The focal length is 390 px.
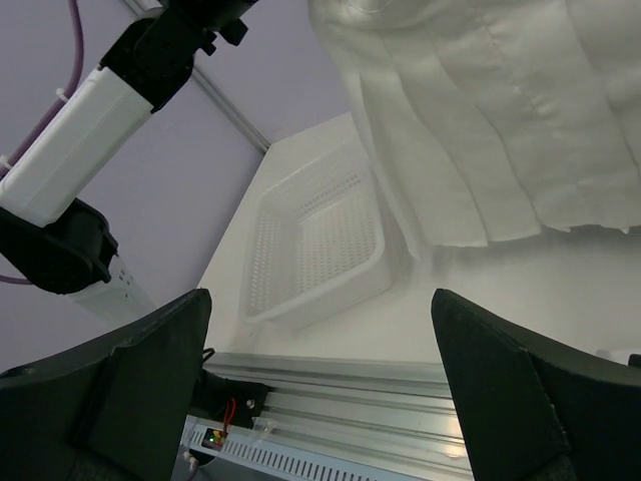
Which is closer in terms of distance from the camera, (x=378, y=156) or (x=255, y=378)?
(x=378, y=156)

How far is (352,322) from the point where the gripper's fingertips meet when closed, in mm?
489

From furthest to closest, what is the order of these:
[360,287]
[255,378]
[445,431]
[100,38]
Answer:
[100,38] > [255,378] > [360,287] > [445,431]

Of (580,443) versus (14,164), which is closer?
(580,443)

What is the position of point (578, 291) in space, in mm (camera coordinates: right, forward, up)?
(295, 451, -54)

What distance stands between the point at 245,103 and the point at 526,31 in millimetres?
994

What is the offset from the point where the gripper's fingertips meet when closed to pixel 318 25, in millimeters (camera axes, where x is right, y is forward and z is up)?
(-3, 183, 206)

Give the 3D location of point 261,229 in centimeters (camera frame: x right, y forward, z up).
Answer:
(-12.7, 79.7, 3.0)

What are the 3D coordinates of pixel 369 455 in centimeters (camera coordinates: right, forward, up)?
(5.5, 47.7, -25.8)

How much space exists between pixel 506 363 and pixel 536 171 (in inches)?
13.41

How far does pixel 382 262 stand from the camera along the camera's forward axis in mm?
541

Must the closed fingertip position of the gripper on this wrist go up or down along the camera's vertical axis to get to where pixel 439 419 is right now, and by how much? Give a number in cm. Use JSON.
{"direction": "down", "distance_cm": 18.4}

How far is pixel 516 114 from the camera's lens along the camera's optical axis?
13.10 inches

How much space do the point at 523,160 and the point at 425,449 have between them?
0.33 m

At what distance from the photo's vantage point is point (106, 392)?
0.258 ft

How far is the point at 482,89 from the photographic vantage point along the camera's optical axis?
1.059 ft

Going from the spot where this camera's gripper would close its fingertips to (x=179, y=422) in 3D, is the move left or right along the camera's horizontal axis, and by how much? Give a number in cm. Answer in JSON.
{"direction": "left", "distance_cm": 4.2}

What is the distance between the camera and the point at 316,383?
0.59m

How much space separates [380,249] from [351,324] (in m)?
0.15

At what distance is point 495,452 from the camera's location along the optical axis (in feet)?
0.32

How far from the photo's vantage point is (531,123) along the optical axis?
335 millimetres

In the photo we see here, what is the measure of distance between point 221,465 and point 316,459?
0.18 meters

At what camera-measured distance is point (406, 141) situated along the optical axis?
0.40m

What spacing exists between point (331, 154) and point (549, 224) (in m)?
0.46

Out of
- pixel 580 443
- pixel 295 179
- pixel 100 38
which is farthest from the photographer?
pixel 100 38

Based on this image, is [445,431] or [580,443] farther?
[445,431]

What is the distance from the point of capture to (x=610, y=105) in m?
0.30
